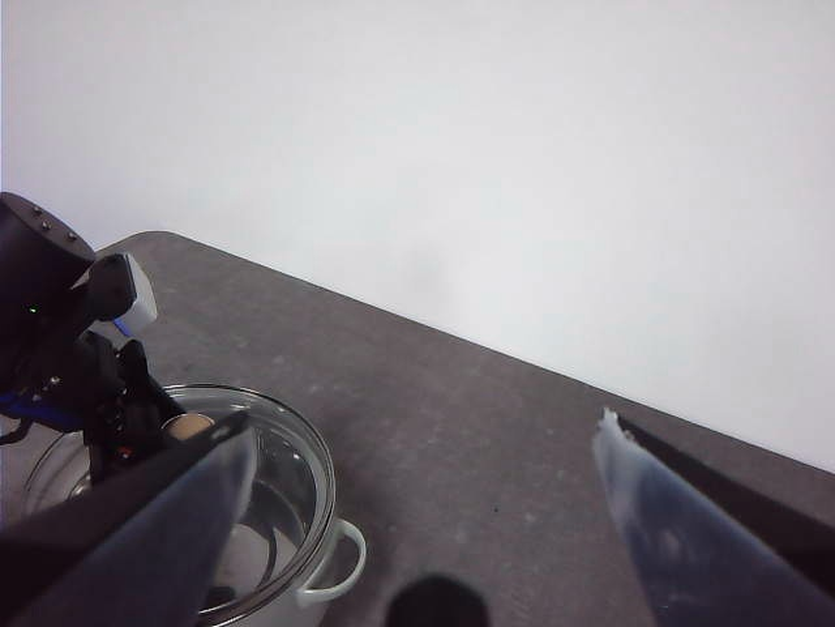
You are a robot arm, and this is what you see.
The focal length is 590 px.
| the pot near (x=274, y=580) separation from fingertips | 0.366 metres. |
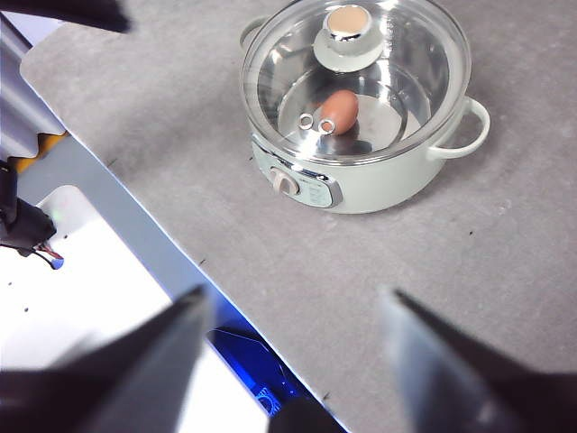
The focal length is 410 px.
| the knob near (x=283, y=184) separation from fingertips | 0.310 metres. |
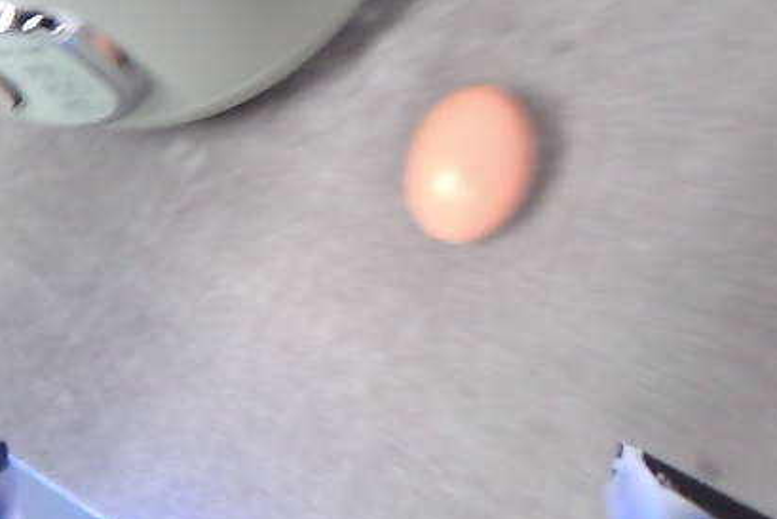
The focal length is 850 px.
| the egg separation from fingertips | 0.192 metres. |
